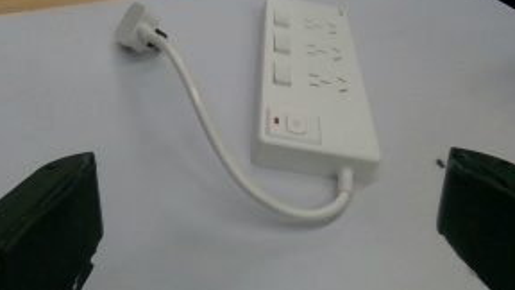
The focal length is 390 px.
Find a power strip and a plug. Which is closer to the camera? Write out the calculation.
Power strip: pixel (313, 140), depth: about 26.3 cm
Plug: pixel (140, 20), depth: about 31.2 cm
Compare the depths: 26.3 < 31.2
Answer: power strip
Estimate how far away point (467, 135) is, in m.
0.334
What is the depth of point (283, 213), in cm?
23.4
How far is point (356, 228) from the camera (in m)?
0.251
